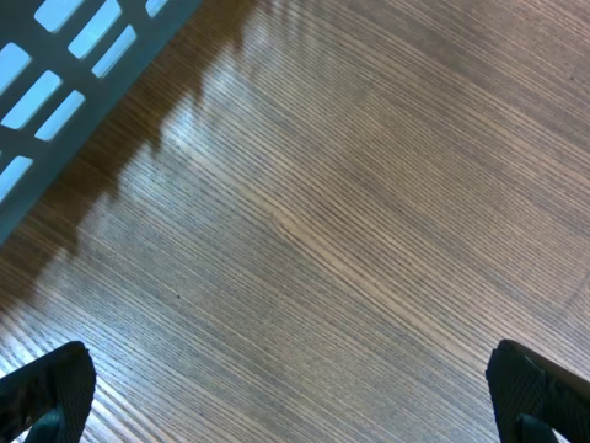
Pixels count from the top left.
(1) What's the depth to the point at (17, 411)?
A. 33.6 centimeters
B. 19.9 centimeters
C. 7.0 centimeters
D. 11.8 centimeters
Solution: C. 7.0 centimeters
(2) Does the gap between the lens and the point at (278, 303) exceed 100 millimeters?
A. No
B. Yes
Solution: B. Yes
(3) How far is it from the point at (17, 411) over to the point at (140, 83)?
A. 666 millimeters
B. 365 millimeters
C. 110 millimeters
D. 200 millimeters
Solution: D. 200 millimeters
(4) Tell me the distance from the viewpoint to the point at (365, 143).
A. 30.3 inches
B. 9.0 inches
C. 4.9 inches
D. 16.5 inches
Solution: B. 9.0 inches
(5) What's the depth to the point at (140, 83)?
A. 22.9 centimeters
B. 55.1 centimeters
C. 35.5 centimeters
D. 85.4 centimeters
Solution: A. 22.9 centimeters
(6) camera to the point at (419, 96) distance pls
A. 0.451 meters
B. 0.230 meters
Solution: B. 0.230 meters
